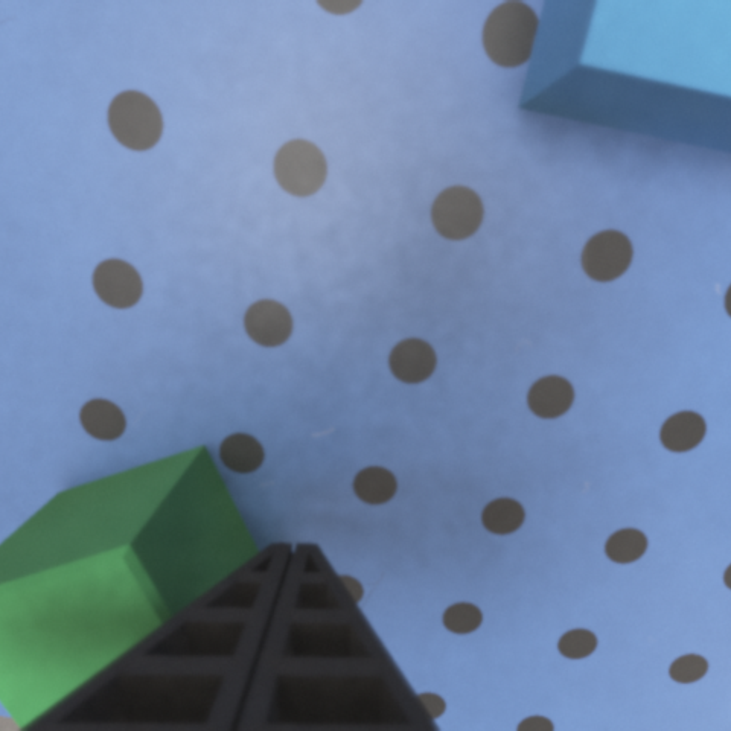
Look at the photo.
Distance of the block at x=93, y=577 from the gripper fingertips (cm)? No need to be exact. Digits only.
4
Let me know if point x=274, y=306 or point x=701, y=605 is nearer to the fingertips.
point x=274, y=306
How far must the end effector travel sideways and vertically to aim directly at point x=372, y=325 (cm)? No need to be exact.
2 to the right, 4 up
